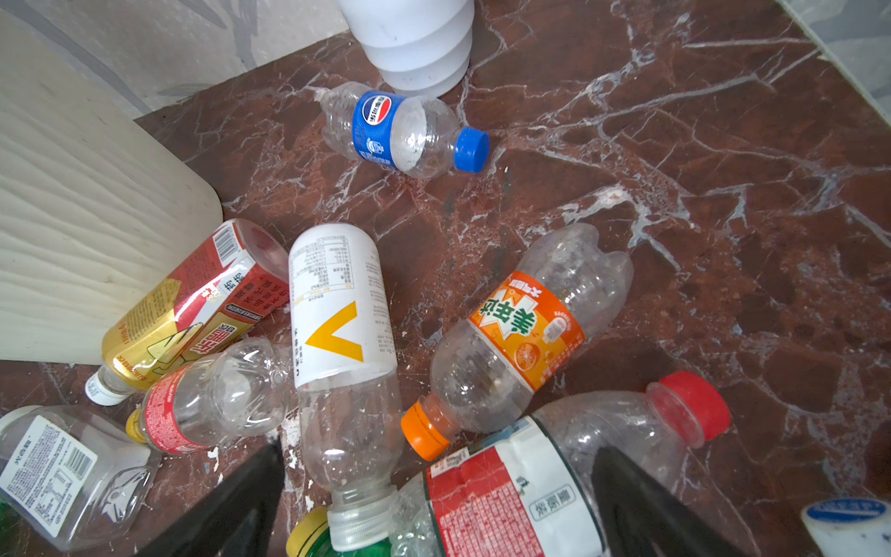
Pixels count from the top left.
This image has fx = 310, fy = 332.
Tallying items from right to left across the image, does the red-capped bottle at (x=555, y=482) get tallied before the blue-label bottle at (x=381, y=128)?
Answer: yes
In a left-right flipped copy of this image, is the white-label bottle at (x=342, y=309) to the left or right of the gripper?
Answer: right
Which direction should the blue-label bottle at (x=381, y=128) be nudged, left or right, to bring it sideways toward the red-capped bottle at (x=555, y=482) in the picture?
Answer: right
Hooking the red-and-gold bottle at (x=193, y=309) and towing it leftward across the picture would take it which way, toward the centre or away from the centre?
Answer: away from the centre
